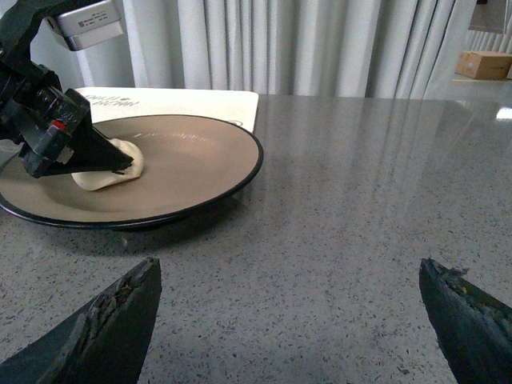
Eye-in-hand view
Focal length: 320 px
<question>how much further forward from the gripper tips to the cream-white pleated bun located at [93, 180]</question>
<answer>~0.174m</answer>
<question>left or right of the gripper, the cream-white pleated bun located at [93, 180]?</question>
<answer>left</answer>
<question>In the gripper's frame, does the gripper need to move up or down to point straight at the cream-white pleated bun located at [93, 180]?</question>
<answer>down</answer>
